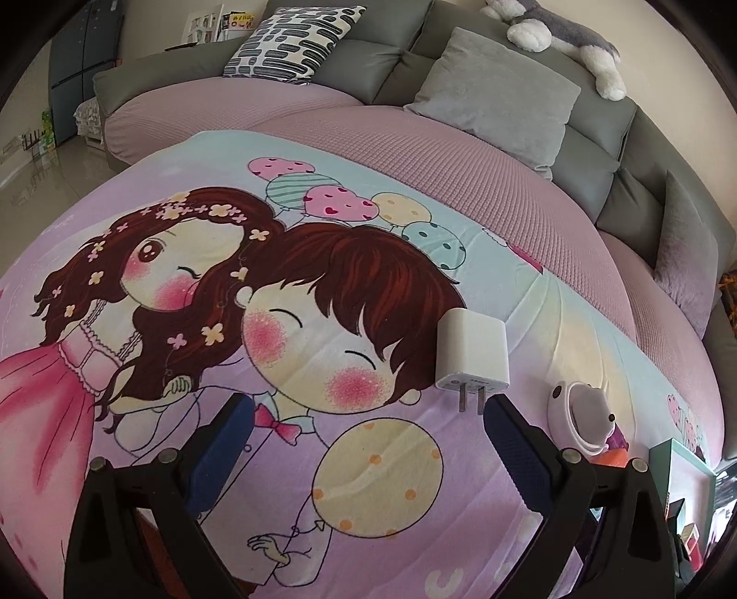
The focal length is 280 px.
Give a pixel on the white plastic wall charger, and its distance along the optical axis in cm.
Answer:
(472,353), 14.4 cm

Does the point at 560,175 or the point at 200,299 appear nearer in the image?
the point at 200,299

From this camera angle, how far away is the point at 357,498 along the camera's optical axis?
0.112 m

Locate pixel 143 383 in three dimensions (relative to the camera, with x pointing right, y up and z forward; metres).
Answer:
(-0.116, -0.034, 0.110)

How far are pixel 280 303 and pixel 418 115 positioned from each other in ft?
2.091

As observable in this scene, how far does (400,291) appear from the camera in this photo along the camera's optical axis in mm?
183

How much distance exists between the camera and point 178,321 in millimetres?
133

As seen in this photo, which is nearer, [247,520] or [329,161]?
[247,520]

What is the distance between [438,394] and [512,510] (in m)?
0.086

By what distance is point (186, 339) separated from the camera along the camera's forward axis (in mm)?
130

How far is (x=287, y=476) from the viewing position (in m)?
0.111

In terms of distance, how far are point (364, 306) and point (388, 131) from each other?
0.396 meters

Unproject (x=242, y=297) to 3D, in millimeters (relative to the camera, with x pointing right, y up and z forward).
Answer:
(-71, 11, 151)

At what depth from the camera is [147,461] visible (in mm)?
91

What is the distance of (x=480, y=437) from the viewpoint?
14.1 centimetres

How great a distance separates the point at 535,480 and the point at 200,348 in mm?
158

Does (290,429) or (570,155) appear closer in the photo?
(290,429)

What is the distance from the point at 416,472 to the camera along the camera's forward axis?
12.5cm
